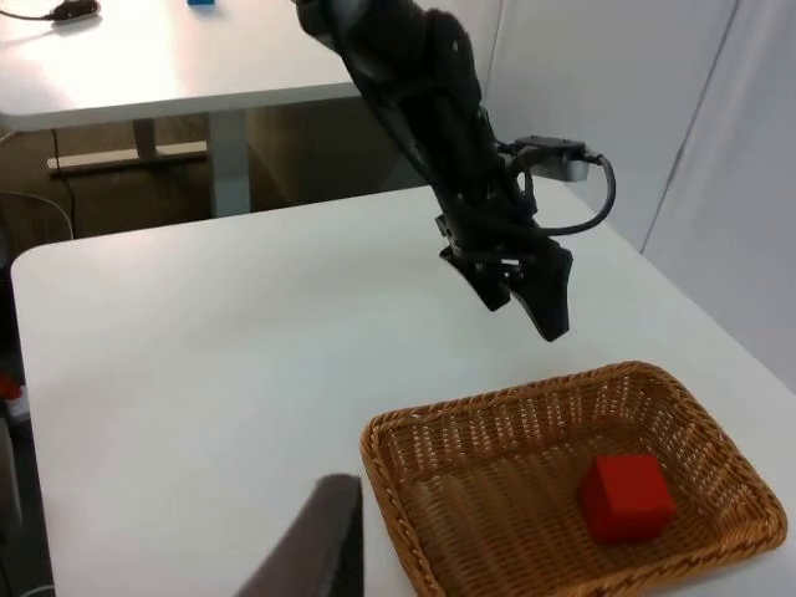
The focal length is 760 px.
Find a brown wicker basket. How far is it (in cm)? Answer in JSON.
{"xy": [412, 472], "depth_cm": 61.7}
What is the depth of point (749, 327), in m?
0.804
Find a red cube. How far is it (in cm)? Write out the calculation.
Pixel: (628, 496)
Edges: (579, 502), (672, 496)
Size in pixels = sqrt((672 - 579)^2 + (502 - 496)^2) = 93 px
True size ≈ 7.2 cm
Depth = focal length * true size / size in pixels = 760 * 7.2 / 93 = 58.8 cm
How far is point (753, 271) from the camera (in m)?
0.782
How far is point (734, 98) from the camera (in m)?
0.754
